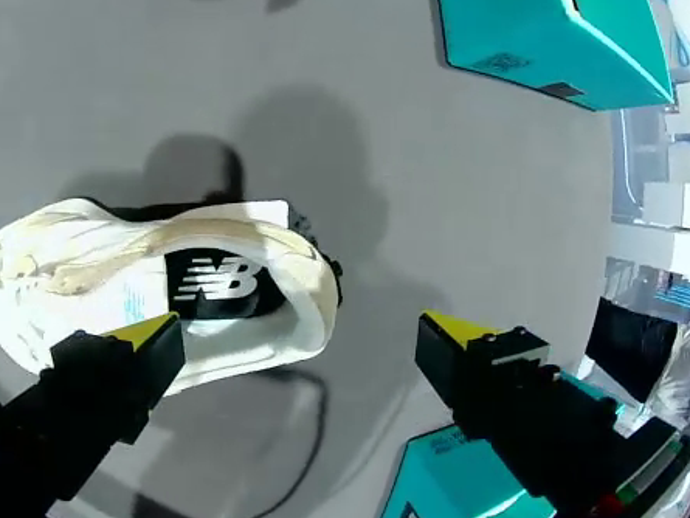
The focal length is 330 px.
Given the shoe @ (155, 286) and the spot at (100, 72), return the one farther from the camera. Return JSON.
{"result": "spot at (100, 72)"}
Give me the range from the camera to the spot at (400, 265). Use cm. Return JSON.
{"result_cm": 27.9}
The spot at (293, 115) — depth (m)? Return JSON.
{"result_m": 0.222}
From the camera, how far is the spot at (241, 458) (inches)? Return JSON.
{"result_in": 11.1}
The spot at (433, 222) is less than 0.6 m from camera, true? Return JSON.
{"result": true}
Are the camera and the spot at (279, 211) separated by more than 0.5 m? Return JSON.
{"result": false}
